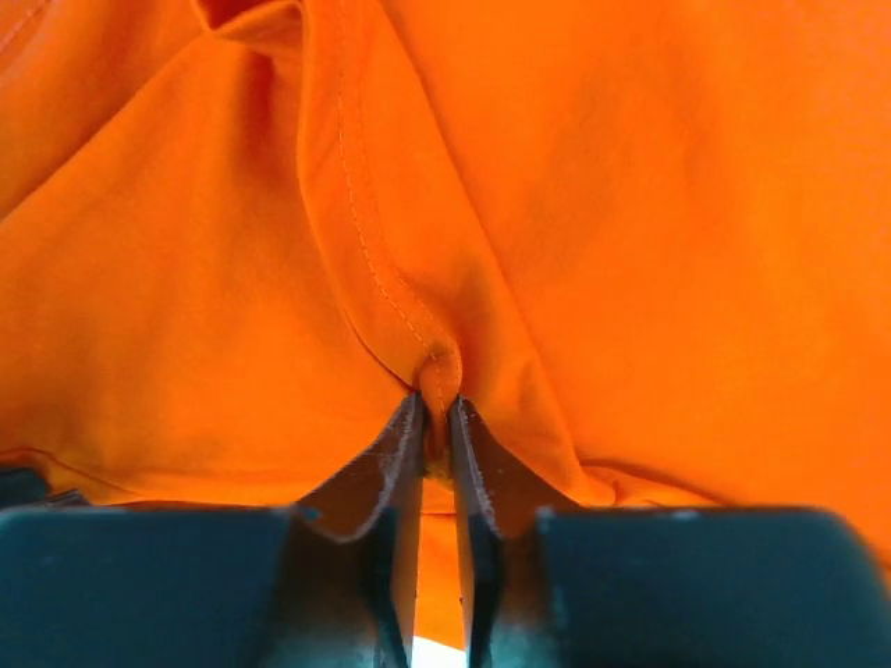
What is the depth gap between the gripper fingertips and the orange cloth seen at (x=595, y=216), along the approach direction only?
About 3.7 cm along the axis.
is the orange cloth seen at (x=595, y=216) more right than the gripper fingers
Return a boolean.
True
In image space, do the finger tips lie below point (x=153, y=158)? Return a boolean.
True.
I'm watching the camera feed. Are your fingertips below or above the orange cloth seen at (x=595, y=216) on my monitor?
The fingertips appear below the orange cloth seen at (x=595, y=216) in the picture.
